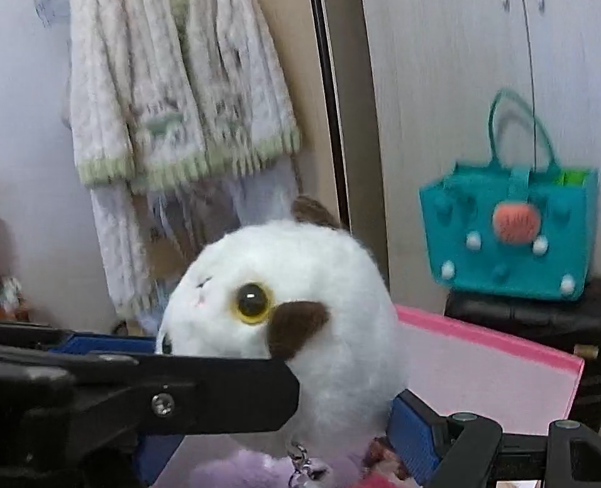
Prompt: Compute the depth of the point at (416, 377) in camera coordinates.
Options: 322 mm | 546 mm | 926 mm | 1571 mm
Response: 322 mm

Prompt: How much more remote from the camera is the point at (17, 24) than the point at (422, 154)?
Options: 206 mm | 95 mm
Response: 206 mm

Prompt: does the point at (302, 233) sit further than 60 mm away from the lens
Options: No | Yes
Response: Yes

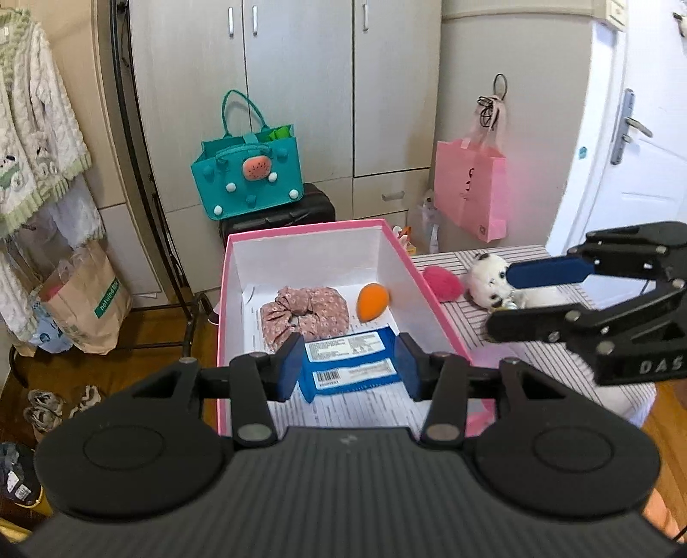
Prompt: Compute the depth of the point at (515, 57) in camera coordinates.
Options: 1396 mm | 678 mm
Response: 678 mm

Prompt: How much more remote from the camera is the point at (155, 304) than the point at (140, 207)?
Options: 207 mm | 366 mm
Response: 207 mm

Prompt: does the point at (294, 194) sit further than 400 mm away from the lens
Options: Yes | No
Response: Yes

